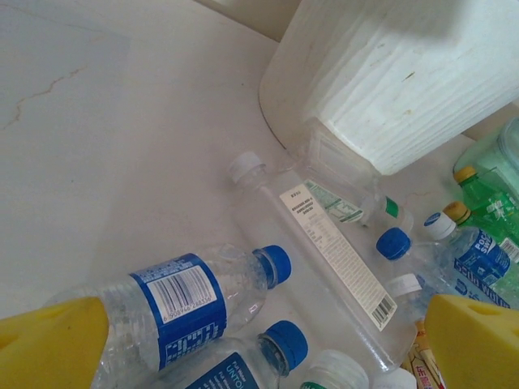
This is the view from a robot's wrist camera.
If the image were flipped left-to-right, on which side of the frosted bottle at (345, 304) would the blue-capped bottle at (166, 308) be, right or left?
Right
Dragging the blue-capped bottle at (166, 308) to the left in the image: away from the centre or toward the centre?
Away from the centre
Suppose a lens blur is added that grows stronger with distance from the camera. Which of the blue cap at (393, 243) or the blue-capped bottle at (166, 308) would be more blurred?
The blue cap
Should a centred tool travel away from or towards the right side of the frame to grab the blue cap at (393, 243)?
Towards
Reading the photo row by row from the bottom, which of the blue cap at (393, 243) or the frosted bottle at (345, 304) would you reach first?
The frosted bottle
